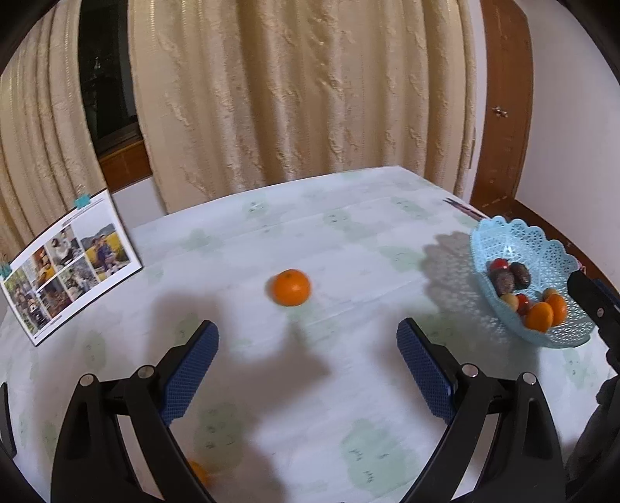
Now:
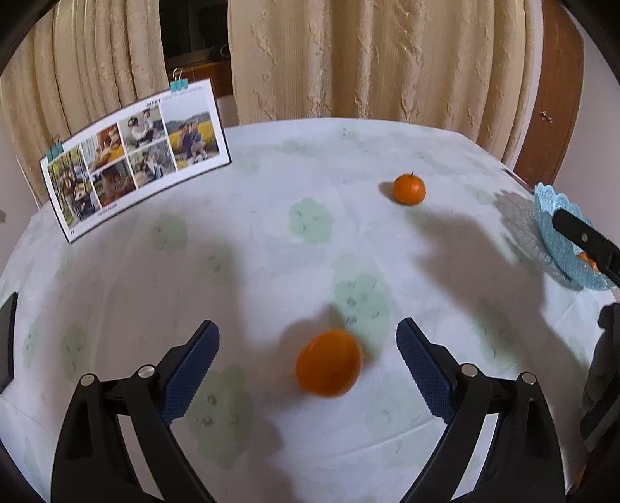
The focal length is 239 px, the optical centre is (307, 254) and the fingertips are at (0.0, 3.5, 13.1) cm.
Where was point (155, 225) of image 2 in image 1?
[86, 341]
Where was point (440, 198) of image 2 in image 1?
[337, 284]
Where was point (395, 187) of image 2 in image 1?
[275, 290]
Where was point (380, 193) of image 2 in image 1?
[264, 293]
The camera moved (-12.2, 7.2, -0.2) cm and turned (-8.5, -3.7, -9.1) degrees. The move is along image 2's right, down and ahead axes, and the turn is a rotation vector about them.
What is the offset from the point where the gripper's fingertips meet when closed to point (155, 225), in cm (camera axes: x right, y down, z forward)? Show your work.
Match in image 1: (86, 341)
Lens distortion: too large to triangulate
Estimated depth ≈ 23.6 cm
Right of the camera ≈ -17.8 cm
Down from the camera ≈ -3.5 cm
From the fingertips = (right, down, depth) − fingertips = (-17.8, -3.5, 23.6) − (0.0, 3.5, 13.1) = (-17.8, -7.0, 10.5) cm
Between the fingers? no
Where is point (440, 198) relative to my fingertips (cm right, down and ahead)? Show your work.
Match in image 1: (337, 284)
Lens distortion: too large to triangulate
Estimated depth ≈ 26.7 cm
Right of the camera ≈ 17.1 cm
Down from the camera ≈ -7.3 cm
From the fingertips = (right, down, depth) − fingertips = (17.1, -7.3, 26.7) − (0.0, 3.5, 13.1) = (17.1, -10.8, 13.6) cm
Between the fingers? no
